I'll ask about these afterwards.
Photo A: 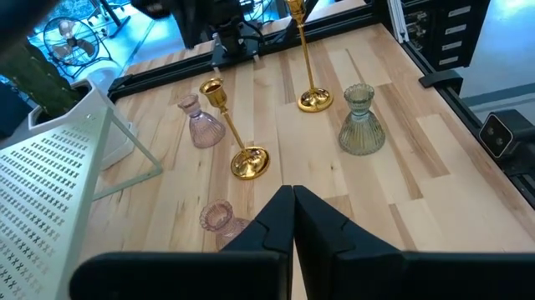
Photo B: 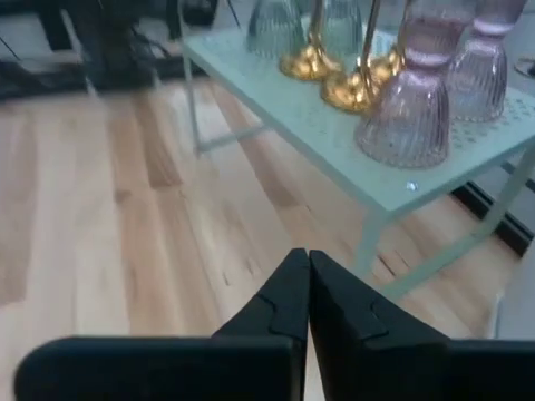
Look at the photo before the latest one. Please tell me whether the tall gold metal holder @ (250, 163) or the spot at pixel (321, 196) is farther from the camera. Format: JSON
{"answer": "tall gold metal holder @ (250, 163)"}
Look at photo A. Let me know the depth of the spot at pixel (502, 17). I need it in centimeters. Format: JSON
{"answer_cm": 203.1}
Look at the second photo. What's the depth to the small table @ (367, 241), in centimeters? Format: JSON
{"answer_cm": 23.6}
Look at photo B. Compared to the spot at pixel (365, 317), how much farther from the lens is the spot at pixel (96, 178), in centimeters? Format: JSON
{"answer_cm": 39.5}
